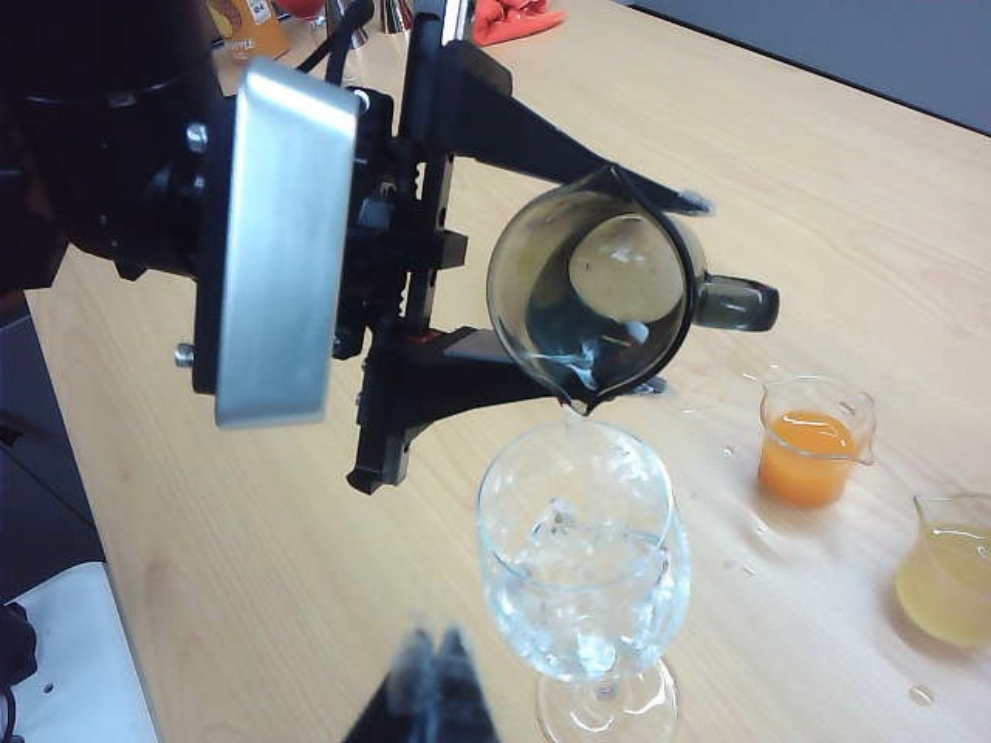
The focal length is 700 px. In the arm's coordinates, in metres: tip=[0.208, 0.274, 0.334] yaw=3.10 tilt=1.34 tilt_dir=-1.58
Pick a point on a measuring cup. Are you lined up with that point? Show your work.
Measuring cup: at (945, 576)
Spot straight below the gripper: below the picture
Gap right in the picture ≈ 0.193 m
Gap up in the picture ≈ 0.140 m
Picture right, in the arm's axes = (cos(yaw), sin(yaw)) = (cos(3.10), sin(3.10)) = (-0.999, 0.042)
Picture up, in the arm's axes = (-sin(yaw), cos(yaw)) = (-0.042, -0.999)
Move = gap right × picture right + gap up × picture up = 0.193 × (-0.999, 0.042) + 0.140 × (-0.042, -0.999) = (-0.199, -0.132) m
Goal = tip + move = (0.208, 0.274) + (-0.199, -0.132) = (0.009, 0.142) m
Length of the move = √((-0.199)² + (-0.132)²) = 0.239 m
Lined up (within 0.02 m)? 0.239 ≥ 0.02, so no
